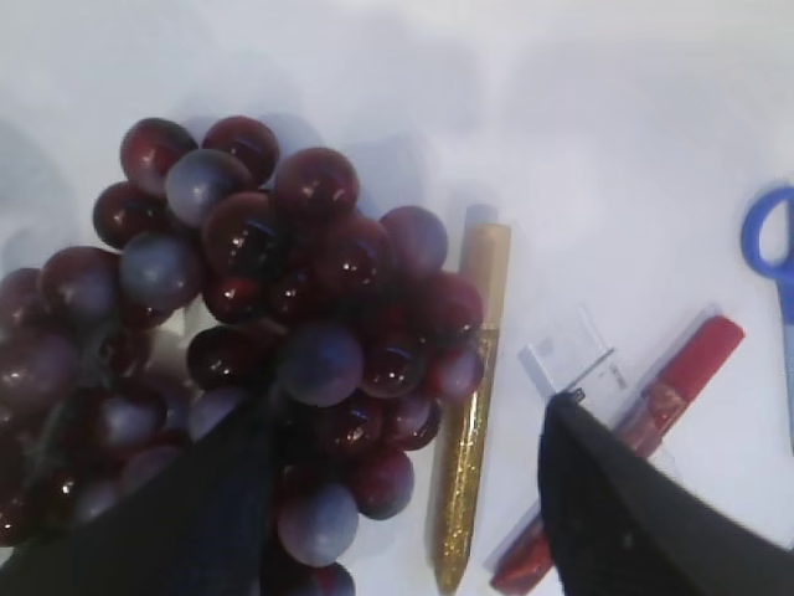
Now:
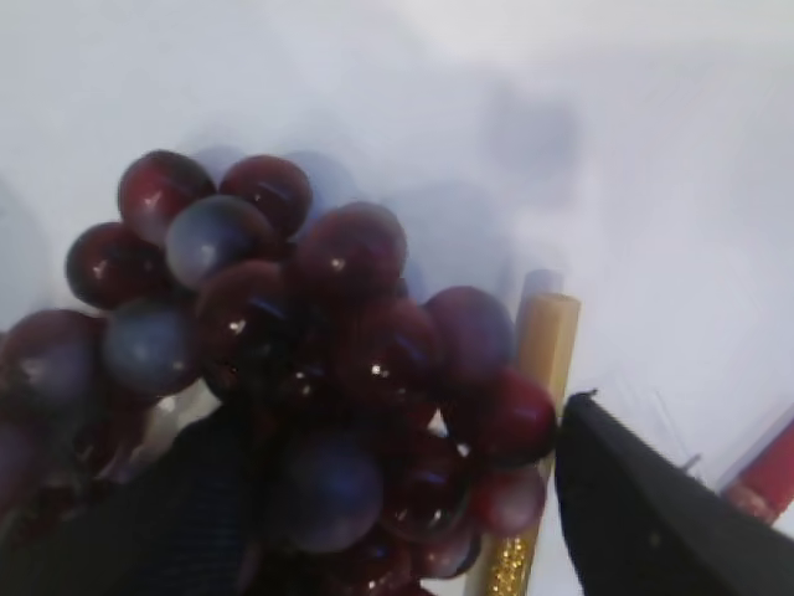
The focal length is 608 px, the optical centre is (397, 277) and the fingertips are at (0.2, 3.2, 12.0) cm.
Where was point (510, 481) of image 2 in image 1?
[453, 354]
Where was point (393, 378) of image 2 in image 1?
[359, 271]
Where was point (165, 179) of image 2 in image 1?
[157, 140]
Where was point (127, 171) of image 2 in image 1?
[125, 137]
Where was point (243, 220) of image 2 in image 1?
[226, 167]
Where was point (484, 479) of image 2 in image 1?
[434, 355]
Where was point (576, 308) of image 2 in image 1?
[508, 231]
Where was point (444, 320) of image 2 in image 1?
[396, 232]
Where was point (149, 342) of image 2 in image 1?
[156, 266]
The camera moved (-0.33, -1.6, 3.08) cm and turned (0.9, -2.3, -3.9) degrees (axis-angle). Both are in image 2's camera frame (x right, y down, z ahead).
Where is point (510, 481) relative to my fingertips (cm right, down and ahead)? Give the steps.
Same point in image 1: (453, 354)
Lens distortion: small
Corrected for the turn = (453, 354) rotated by (-0.9, 2.3, 3.9) degrees = (472, 369)
Disparity in y = 369 - 481 = -112 px
Pixels from centre = 369 - 277 = 92 px
Depth = (focal length * move down - pixels from centre * move ahead) / disparity = (608 * (-1.6) - 92 * 3.08) / (-112) = (-972.8 - 283.36) / (-112) = -1256.16 / (-112) = 11.2 cm
Right of the camera = (x - centre x) * depth / focal length = (510 - 397) * 11.2 / 608 = 2.1 cm
Down from the camera = (y - centre y) * depth / focal length = (481 - 277) * 11.2 / 608 = 3.8 cm
Offset = (right, down, depth) - fingertips = (2.1, 3.8, 11.2) - (0.2, 3.2, 12.0) = (1.9, 0.6, -0.8) cm
Between the fingers? yes
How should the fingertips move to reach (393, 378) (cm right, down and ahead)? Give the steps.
Same point in image 1: (359, 271)
Lens distortion: small
Corrected for the turn = (359, 271) rotated by (-0.9, 2.3, 3.9) degrees = (384, 279)
Disparity in y = 279 - 378 = -99 px
Pixels from centre = 279 - 277 = 2 px
Depth = (focal length * move down - pixels from centre * move ahead) / disparity = (608 * (-1.6) - 2 * 3.08) / (-99) = (-972.8 - 6.16) / (-99) = -978.96 / (-99) = 9.9 cm
Right of the camera = (x - centre x) * depth / focal length = (393 - 397) * 9.9 / 608 = -0.1 cm
Down from the camera = (y - centre y) * depth / focal length = (378 - 277) * 9.9 / 608 = 1.6 cm
Offset = (right, down, depth) - fingertips = (-0.1, 1.6, 9.9) - (0.2, 3.2, 12.0) = (-0.3, -1.6, -2.1) cm
Between the fingers? no
